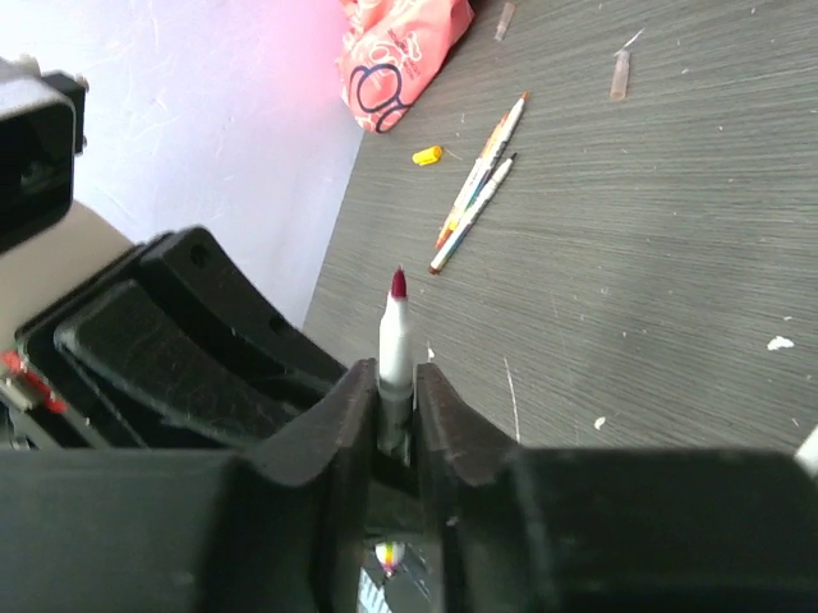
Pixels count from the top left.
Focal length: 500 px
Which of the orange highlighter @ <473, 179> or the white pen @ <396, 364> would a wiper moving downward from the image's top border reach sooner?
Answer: the orange highlighter
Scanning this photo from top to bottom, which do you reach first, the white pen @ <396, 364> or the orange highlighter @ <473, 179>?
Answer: the orange highlighter
